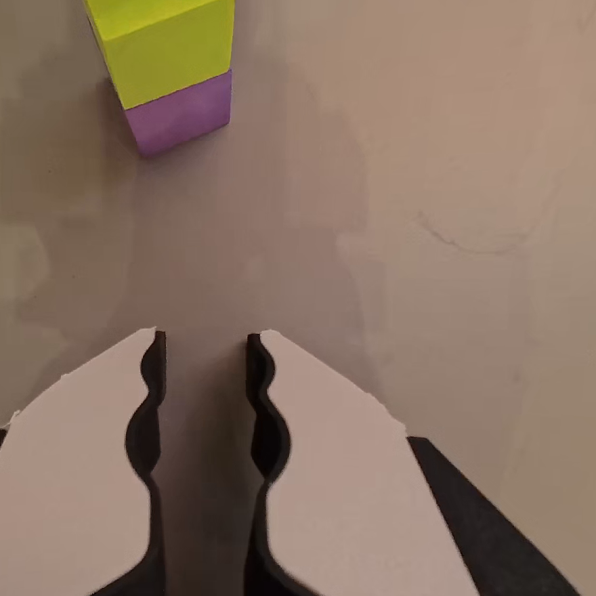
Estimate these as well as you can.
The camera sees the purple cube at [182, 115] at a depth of 13.9 centimeters.
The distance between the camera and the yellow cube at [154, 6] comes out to 10.4 centimeters.
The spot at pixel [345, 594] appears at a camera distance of 6.5 centimeters.
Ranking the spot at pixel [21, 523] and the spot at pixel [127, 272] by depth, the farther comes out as the spot at pixel [127, 272].
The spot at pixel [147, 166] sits 15.0 centimeters from the camera.
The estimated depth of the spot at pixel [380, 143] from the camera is 16.2 centimeters.
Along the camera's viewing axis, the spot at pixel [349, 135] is 16.1 centimeters out.
